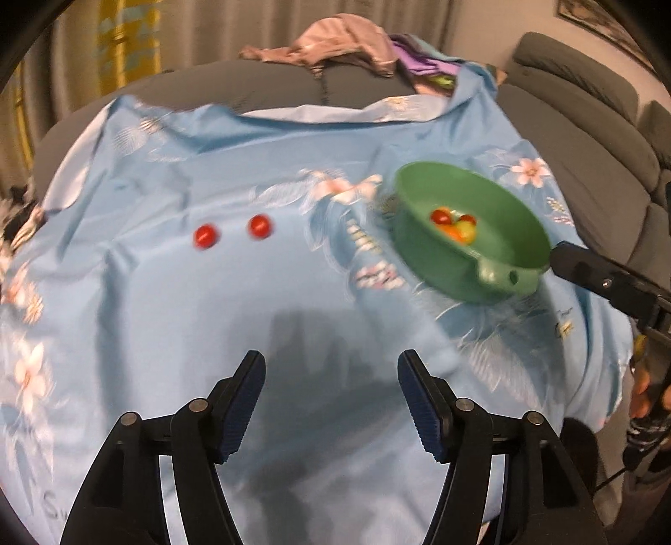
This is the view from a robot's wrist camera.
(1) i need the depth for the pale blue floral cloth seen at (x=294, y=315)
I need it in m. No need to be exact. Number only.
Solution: 0.22
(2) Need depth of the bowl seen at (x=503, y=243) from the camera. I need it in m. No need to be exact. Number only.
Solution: 0.31
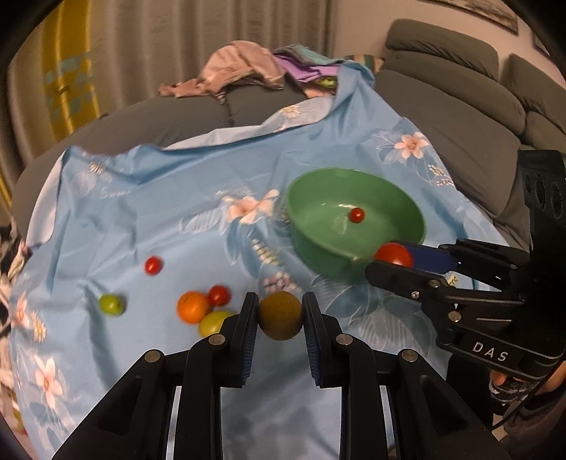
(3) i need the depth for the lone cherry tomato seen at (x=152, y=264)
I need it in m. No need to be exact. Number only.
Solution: 0.28
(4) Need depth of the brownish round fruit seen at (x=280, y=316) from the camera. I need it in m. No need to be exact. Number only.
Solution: 0.10
